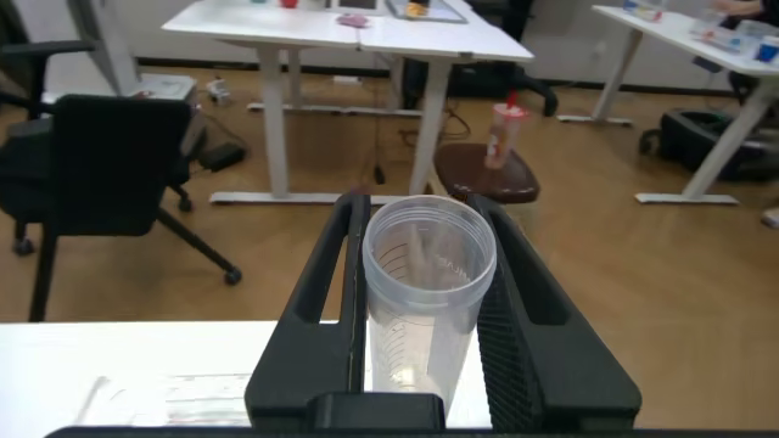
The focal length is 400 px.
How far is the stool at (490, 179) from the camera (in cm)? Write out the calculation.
Physical size ≈ 33.1 cm
Endpoints: (435, 155), (536, 200)
Size in the image = √((536 − 435)² + (200 − 155)²) = 111 px
Distance = focal length × physical size / size in the image = 400 × 33.1 / 111 = 119.3 cm
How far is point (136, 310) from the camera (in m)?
1.23
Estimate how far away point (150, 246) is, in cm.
144.9
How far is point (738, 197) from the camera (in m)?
2.13
